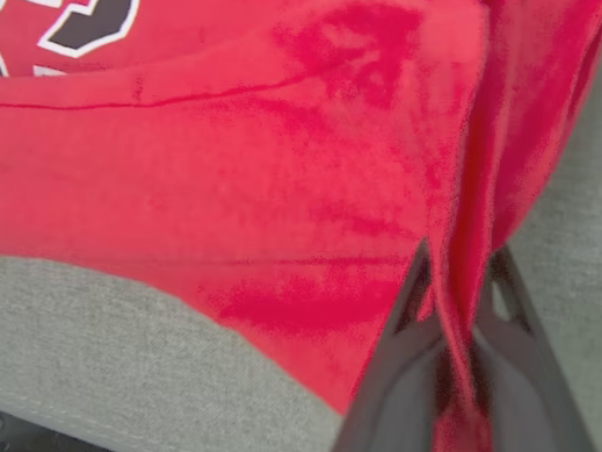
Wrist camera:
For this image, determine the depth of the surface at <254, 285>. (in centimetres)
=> 16.5
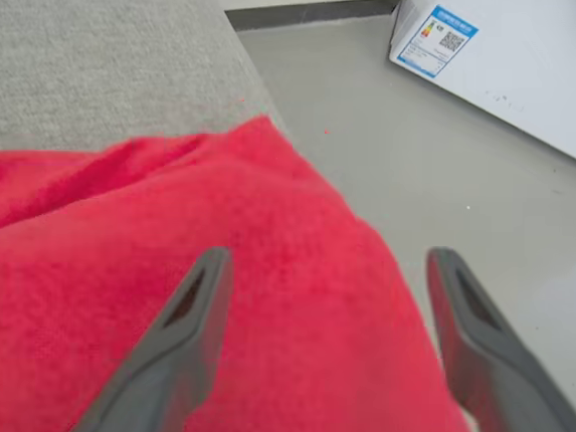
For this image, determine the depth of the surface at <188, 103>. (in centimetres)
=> 20.8
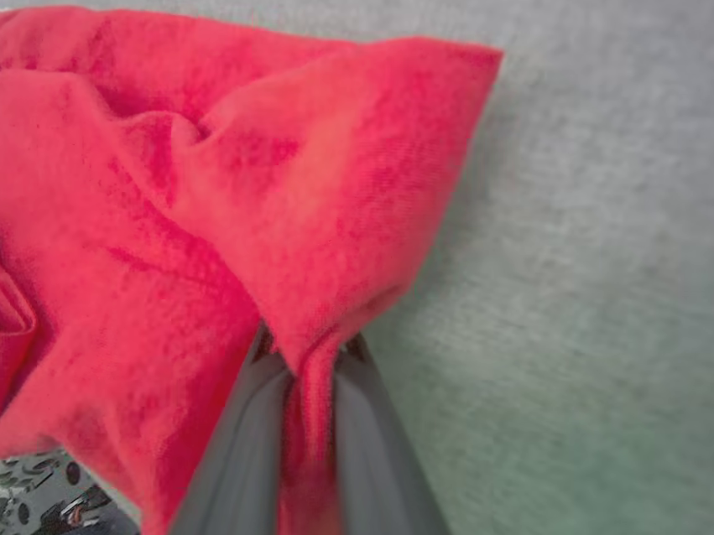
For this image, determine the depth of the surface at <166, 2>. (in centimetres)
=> 15.0
